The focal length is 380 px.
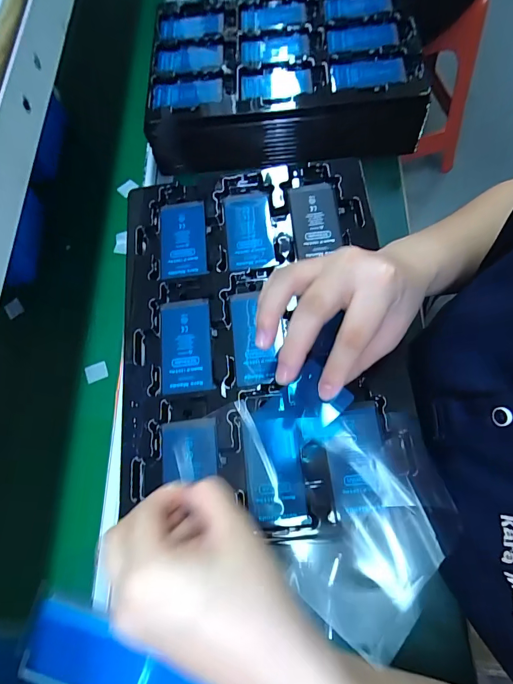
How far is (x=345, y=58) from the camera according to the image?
50.1cm

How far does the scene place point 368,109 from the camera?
461 millimetres

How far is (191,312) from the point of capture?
33.9 cm

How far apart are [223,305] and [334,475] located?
16.6 cm

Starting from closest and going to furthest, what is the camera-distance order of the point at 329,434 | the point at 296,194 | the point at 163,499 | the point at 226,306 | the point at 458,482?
1. the point at 163,499
2. the point at 458,482
3. the point at 329,434
4. the point at 226,306
5. the point at 296,194

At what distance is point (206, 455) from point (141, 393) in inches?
2.88

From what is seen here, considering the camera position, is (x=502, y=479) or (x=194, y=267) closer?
(x=502, y=479)

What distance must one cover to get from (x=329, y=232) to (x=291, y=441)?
0.192m

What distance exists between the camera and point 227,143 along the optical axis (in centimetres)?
50.1

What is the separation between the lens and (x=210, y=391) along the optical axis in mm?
302

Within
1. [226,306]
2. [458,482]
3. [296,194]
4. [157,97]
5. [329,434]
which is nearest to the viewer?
[458,482]

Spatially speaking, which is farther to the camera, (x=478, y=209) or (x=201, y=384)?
(x=478, y=209)

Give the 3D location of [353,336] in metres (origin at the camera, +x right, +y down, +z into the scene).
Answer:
(0.058, -0.002, 0.232)

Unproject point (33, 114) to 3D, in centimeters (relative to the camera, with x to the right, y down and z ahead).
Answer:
(-17.5, -17.5, 32.7)

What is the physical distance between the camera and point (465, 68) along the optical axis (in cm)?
116.6

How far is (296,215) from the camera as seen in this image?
0.367 meters

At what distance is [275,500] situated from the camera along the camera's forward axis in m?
0.263

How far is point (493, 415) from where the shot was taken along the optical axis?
8.99 inches

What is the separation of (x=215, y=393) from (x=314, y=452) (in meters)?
0.090

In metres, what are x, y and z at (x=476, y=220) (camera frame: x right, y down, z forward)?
(0.193, -0.103, 0.349)

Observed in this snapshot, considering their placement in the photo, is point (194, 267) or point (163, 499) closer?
point (163, 499)

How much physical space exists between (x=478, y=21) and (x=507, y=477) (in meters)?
1.295

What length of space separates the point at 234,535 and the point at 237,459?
0.098 m
